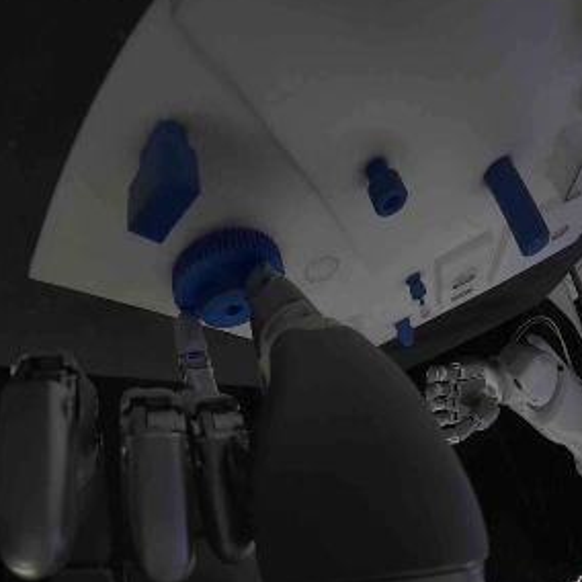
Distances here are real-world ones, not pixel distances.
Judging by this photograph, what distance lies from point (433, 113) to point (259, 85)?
6.4cm

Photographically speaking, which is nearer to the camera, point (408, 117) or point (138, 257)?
point (408, 117)

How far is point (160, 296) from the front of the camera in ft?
0.504

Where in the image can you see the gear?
(222, 271)

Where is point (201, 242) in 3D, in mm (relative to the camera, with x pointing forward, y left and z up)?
(128, 42, 19)

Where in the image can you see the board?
[373,37]

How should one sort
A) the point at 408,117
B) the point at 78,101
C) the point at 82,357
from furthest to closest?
1. the point at 82,357
2. the point at 408,117
3. the point at 78,101

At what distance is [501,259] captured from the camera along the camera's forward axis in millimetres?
237

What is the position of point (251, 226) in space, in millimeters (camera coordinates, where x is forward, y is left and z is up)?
(136, 19, 26)

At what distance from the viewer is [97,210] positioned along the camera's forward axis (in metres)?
0.093

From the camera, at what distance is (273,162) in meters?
0.111

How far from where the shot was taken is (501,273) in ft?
0.931

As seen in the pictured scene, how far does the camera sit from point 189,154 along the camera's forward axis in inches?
3.14

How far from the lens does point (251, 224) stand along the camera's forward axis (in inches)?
5.31

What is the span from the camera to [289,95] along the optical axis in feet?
0.253

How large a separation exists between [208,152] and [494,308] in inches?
21.45

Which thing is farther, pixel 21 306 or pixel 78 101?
pixel 21 306

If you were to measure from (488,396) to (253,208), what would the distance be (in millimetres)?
437
